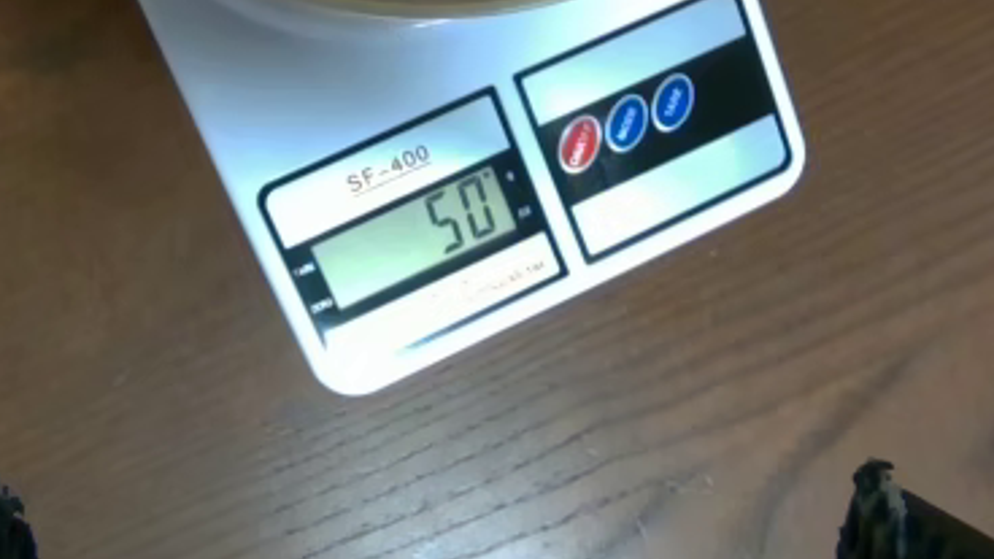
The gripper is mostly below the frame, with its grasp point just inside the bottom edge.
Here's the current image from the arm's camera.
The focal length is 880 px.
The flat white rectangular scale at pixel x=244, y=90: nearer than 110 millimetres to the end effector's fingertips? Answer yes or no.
no

